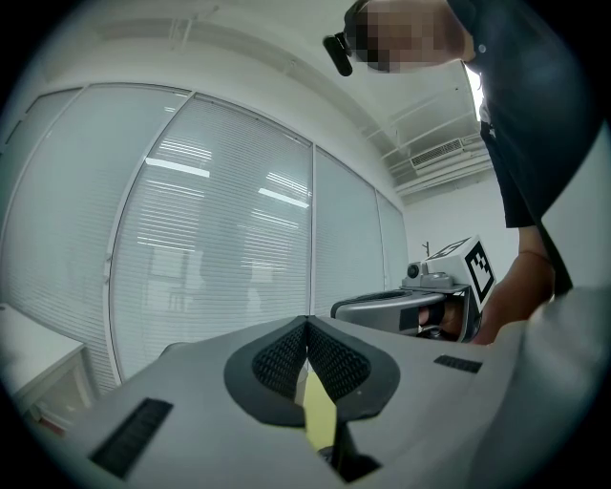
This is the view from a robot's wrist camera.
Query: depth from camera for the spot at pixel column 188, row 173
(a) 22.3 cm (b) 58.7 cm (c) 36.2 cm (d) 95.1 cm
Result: b
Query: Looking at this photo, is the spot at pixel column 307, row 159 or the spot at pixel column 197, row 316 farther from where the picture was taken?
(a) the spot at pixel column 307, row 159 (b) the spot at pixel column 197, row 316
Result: a
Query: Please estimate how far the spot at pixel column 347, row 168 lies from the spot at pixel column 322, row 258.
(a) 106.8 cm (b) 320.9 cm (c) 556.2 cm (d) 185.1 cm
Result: a
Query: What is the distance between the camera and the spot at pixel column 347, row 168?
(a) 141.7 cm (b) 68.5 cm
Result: a
